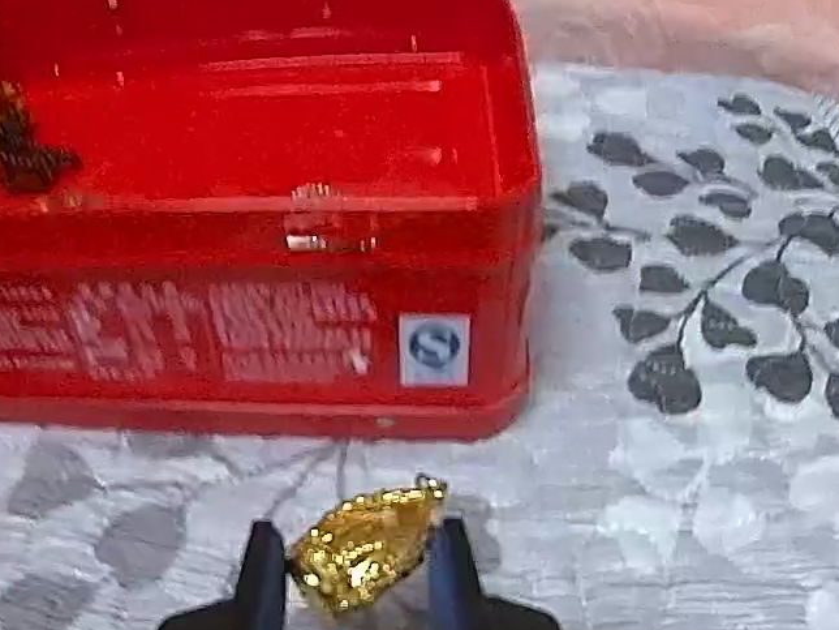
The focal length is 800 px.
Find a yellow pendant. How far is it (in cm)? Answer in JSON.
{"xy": [364, 547], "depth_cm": 12.1}
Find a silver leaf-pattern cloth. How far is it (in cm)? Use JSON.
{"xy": [797, 483], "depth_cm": 17.5}
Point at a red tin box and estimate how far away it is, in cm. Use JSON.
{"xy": [298, 223], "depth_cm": 15.3}
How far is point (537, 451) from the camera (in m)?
0.190
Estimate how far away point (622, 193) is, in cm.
26.8
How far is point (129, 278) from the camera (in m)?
0.166
